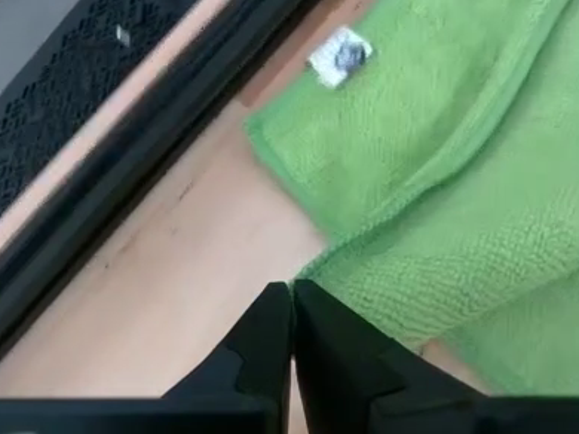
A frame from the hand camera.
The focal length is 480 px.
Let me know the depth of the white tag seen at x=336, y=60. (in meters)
0.180 meters.
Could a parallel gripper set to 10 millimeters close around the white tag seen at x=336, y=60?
No.
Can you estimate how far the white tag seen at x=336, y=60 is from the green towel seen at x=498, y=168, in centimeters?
6.9 centimeters.
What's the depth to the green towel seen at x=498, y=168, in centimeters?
16.0 centimeters.
